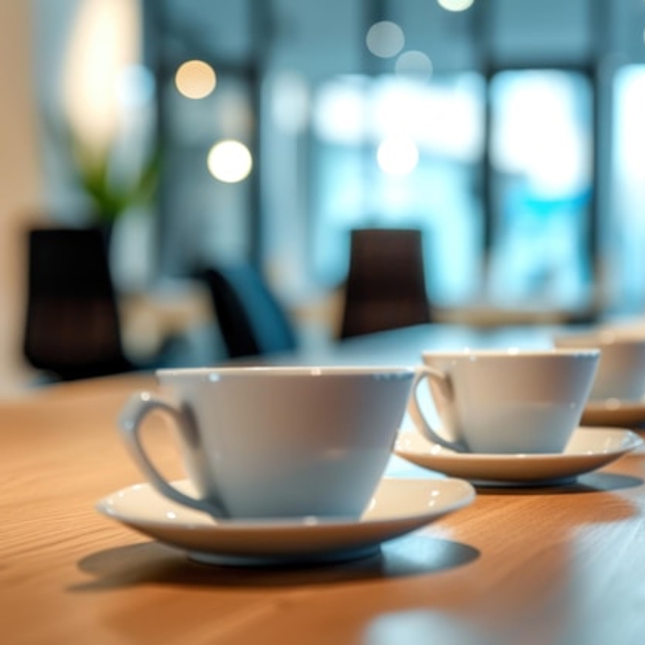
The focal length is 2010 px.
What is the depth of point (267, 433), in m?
0.807
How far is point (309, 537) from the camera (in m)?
0.758
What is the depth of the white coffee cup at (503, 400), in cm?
102.9
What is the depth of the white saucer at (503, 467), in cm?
100.9
